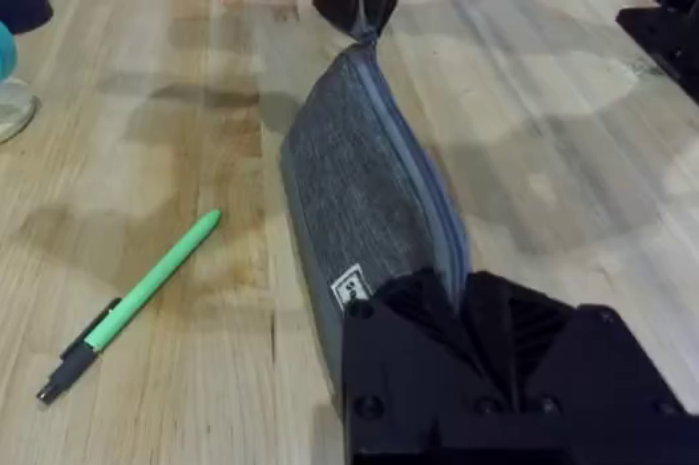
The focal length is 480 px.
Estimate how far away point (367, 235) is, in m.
0.212
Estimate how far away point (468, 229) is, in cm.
32.7
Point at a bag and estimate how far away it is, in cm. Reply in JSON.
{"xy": [342, 161], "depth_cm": 22.8}
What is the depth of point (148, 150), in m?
0.366
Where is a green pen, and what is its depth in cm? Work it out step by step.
Position in the image: (79, 356)
Edges: (38, 399), (216, 210)
Apparent size = √((216 - 38)² + (399 - 210)²) = 260 px
Physical size ≈ 14.4 cm
Depth = focal length · physical size / apparent size = 480 · 14.4 / 260 = 26.6 cm
